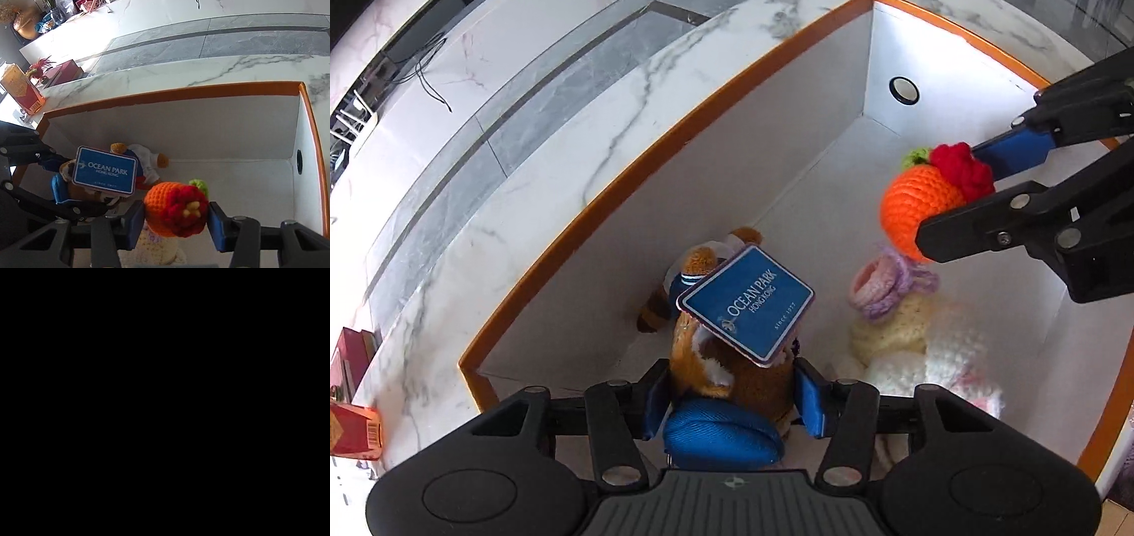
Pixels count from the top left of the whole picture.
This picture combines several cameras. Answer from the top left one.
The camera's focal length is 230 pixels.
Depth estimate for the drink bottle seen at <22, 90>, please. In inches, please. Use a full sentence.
The drink bottle seen at <22, 90> has a depth from the camera of 19.7in.
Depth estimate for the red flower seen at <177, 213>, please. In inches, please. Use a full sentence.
The red flower seen at <177, 213> has a depth from the camera of 4.8in.
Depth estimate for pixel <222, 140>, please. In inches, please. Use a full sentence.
Pixel <222, 140> has a depth from the camera of 9.3in.
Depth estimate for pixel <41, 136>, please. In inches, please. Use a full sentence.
Pixel <41, 136> has a depth from the camera of 10.4in.
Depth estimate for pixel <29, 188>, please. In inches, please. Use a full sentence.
Pixel <29, 188> has a depth from the camera of 9.4in.
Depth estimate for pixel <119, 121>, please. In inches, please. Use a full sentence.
Pixel <119, 121> has a depth from the camera of 9.7in.
